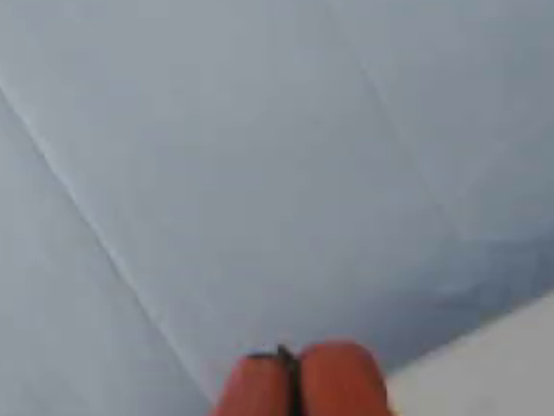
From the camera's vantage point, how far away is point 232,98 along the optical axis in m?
0.709

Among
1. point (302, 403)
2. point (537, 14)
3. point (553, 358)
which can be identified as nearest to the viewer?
point (302, 403)

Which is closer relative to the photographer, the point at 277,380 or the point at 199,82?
the point at 277,380

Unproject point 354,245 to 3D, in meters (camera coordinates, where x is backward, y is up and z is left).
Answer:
(-0.750, -0.030, -0.061)

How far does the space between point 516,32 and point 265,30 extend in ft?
0.610

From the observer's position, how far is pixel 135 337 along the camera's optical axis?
2.515ft

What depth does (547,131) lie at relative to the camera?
72.7 cm

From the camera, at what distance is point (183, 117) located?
712mm

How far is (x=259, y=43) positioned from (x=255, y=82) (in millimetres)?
29

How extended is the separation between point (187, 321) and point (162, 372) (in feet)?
0.157

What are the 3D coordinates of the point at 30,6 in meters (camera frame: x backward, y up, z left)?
(-0.681, 0.143, 0.176)

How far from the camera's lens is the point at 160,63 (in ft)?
2.292

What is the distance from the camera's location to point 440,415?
2.033 feet

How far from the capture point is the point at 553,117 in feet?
2.374

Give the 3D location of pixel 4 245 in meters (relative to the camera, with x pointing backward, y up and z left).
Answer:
(-0.742, -0.029, 0.209)

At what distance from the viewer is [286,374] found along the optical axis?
0.358 feet

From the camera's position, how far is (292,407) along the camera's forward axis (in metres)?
0.104

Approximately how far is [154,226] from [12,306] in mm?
130

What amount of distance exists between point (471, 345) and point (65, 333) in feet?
1.037

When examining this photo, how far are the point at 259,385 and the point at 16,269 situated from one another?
0.674m

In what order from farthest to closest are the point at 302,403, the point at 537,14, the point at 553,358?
1. the point at 537,14
2. the point at 553,358
3. the point at 302,403

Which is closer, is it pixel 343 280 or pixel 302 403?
pixel 302 403

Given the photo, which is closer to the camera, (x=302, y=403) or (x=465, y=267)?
(x=302, y=403)
